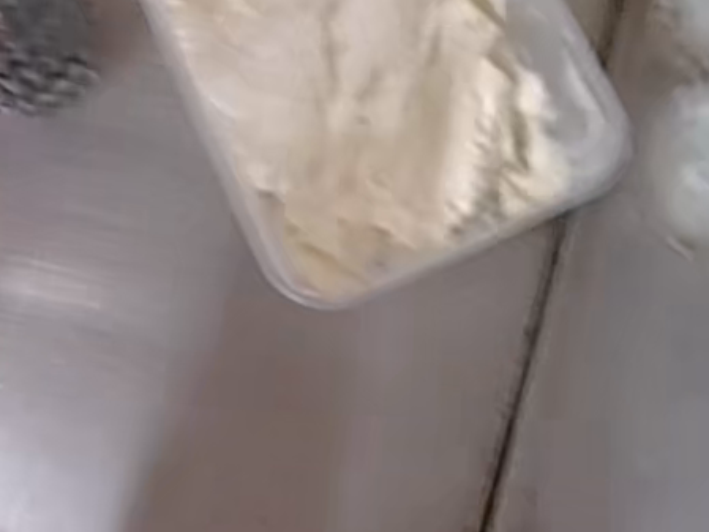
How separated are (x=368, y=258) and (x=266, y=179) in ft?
0.233

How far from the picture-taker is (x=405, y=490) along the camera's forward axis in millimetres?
554

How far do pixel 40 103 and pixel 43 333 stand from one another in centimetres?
13.3

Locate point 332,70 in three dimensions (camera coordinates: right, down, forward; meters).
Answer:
(-0.013, -0.111, 0.593)

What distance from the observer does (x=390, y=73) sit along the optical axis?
588 millimetres

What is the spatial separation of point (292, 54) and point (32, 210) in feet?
0.556

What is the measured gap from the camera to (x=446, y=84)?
1.918 ft

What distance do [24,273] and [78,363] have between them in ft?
0.191

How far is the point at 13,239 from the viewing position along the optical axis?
1.918ft

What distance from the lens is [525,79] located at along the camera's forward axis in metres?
0.588

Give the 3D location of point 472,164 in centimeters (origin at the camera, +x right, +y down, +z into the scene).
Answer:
(6.4, -5.5, 57.3)

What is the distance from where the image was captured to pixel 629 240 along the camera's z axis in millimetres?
562

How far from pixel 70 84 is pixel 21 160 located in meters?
0.059

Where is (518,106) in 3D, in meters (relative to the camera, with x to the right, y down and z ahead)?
(0.093, -0.090, 0.592)

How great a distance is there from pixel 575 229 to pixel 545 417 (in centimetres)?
10.2

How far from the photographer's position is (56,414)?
58.4cm

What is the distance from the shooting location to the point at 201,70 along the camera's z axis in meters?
0.565

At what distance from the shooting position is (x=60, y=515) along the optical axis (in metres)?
0.576
